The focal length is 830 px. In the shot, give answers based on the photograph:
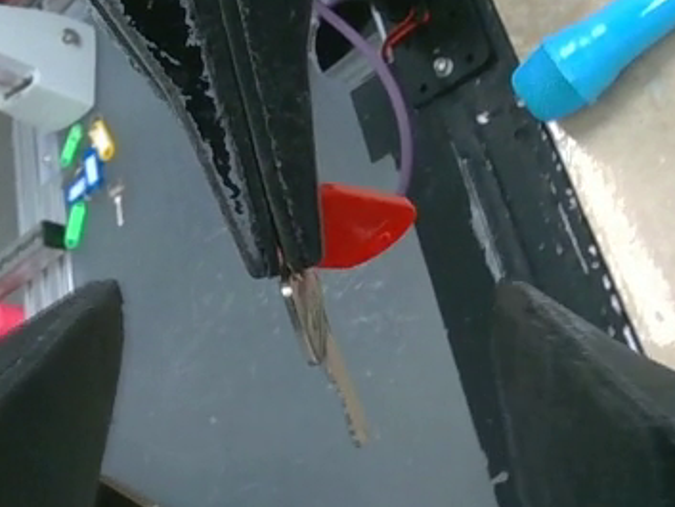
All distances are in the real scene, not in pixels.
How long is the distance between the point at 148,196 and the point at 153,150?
4.5 centimetres

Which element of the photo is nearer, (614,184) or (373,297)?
(614,184)

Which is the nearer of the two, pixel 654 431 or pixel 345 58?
pixel 654 431

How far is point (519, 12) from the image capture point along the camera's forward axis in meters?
0.564

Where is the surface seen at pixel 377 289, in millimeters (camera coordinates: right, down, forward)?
(28, 25, 590)

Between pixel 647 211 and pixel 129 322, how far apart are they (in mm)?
474

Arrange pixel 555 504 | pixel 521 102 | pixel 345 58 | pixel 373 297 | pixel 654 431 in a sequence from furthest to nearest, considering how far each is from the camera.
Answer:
pixel 345 58, pixel 373 297, pixel 521 102, pixel 555 504, pixel 654 431

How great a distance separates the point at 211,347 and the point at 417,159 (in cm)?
23.9

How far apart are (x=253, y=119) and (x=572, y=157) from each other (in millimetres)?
438

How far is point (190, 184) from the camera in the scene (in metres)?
0.746

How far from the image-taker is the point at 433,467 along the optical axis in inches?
21.14

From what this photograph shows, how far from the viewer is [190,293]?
2.361ft

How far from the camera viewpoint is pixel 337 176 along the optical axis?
634 mm

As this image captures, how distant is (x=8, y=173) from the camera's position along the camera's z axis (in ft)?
8.552

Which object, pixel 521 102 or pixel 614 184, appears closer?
pixel 614 184

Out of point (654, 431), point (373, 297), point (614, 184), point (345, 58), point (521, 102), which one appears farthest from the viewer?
point (345, 58)

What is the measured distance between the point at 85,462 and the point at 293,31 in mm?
71

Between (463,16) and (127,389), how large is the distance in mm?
437

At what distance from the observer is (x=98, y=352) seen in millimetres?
131

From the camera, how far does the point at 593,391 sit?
0.325ft

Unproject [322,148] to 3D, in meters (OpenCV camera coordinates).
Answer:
(-0.013, -0.083, 0.650)

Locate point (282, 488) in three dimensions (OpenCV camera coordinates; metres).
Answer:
(-0.041, 0.170, 0.615)

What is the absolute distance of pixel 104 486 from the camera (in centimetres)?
72.9
